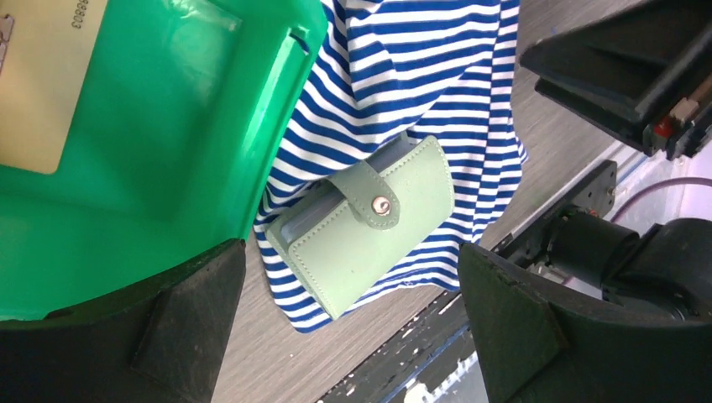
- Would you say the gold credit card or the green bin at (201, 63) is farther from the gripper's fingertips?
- The gold credit card
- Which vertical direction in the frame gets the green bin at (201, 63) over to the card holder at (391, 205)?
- Down
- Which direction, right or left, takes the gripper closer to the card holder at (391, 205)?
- Right
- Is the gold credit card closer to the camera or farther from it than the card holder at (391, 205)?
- Closer
